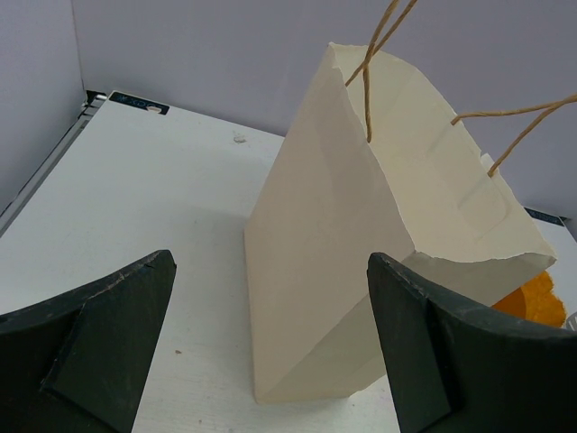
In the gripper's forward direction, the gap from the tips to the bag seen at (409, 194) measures 17.8 centimeters.
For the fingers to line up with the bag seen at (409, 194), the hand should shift 14.0 centimeters to the right.
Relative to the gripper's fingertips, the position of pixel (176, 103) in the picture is higher.
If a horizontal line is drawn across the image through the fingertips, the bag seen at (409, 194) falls above it.
